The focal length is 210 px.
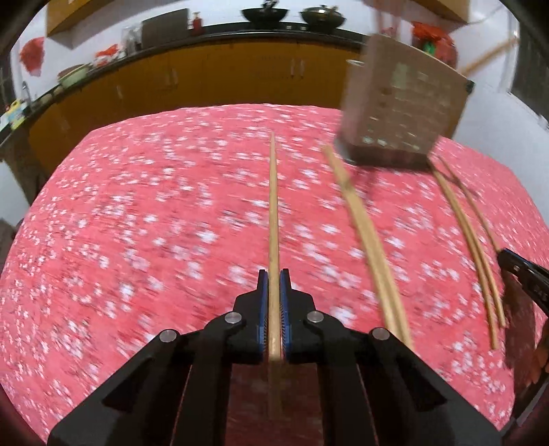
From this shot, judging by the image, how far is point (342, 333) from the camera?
2.69 inches

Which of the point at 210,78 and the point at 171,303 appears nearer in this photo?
the point at 171,303

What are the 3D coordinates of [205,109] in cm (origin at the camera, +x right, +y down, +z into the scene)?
(-11.1, -18.2, 29.5)

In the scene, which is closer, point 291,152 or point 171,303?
point 171,303

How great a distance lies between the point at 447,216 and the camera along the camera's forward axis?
174 millimetres

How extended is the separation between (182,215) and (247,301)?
4.03 inches

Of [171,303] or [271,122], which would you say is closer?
[171,303]

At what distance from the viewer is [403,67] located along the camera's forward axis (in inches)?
4.79

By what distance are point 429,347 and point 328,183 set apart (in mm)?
166

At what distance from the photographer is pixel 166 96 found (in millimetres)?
1049

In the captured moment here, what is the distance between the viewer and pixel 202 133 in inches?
9.60

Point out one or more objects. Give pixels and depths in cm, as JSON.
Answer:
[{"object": "perforated utensil holder", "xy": [401, 106], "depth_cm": 15.8}, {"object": "cabinets", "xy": [206, 82], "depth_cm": 102.7}, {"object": "red floral tablecloth", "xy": [137, 223], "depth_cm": 15.3}]

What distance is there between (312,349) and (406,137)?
22.9 cm

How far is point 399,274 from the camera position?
0.441 feet

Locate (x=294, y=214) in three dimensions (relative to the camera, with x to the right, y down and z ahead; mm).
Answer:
(16, -6, 166)

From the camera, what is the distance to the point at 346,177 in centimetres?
19.8

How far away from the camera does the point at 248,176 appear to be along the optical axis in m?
0.193

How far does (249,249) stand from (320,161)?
0.413ft
